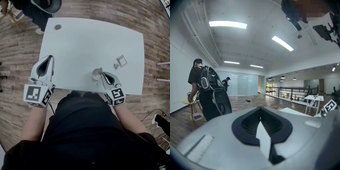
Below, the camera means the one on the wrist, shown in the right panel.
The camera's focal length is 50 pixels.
The surface at (x=235, y=54) vs the surface at (x=254, y=85), which is nearer the lens?
=> The surface at (x=235, y=54)
What's the depth of the surface at (x=277, y=71) in this frame, in feet?
=> 13.1 feet
Tell me which of the surface at (x=292, y=100) and the surface at (x=258, y=70) sits nearer to the lens.
=> The surface at (x=292, y=100)
Depth to the surface at (x=243, y=96), please. In feet, please.
=> 14.2 feet
How far do you reckon the surface at (x=258, y=70) is from the surface at (x=292, y=100), in feet?
=> 13.7 feet
How far is the surface at (x=235, y=54) to the surface at (x=254, y=85), in feet?
=> 10.6 feet
What is the distance between the camera and the surface at (x=242, y=44), in feet?
=> 8.6 feet
What's the 3D distance the surface at (x=243, y=96) to the surface at (x=277, y=71), in feet?
=> 12.1 feet
